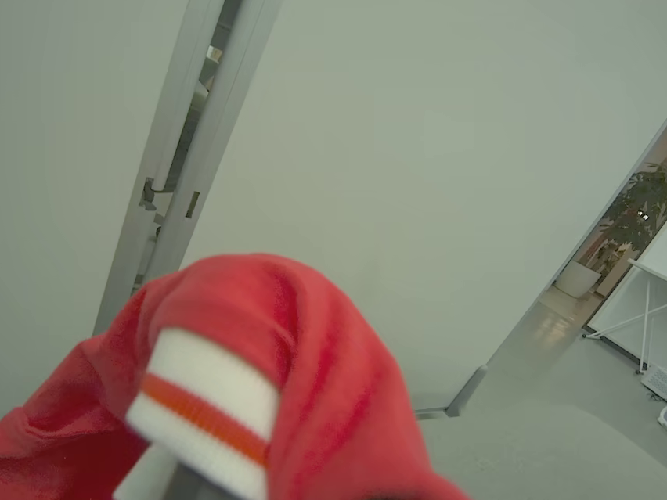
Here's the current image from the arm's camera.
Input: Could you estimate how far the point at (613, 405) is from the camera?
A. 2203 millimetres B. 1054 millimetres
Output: A
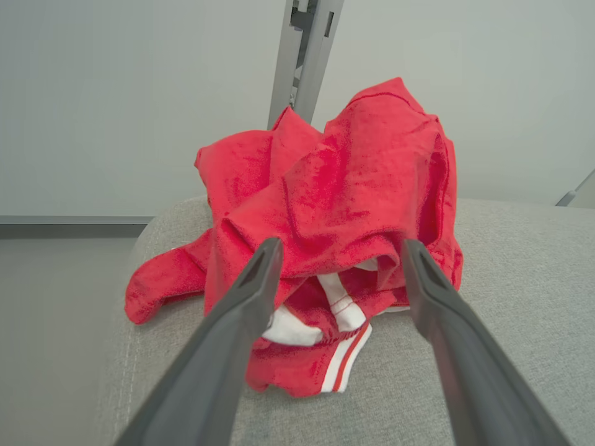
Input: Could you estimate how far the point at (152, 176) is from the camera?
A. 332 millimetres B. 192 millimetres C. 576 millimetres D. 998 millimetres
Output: C
